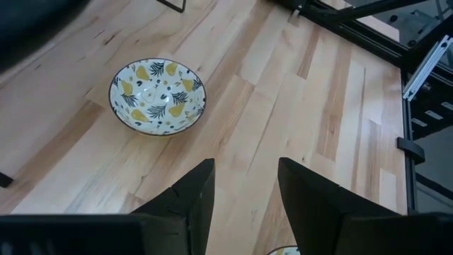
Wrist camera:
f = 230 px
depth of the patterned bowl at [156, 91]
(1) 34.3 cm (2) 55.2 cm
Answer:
1
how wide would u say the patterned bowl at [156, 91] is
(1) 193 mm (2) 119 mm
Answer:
2
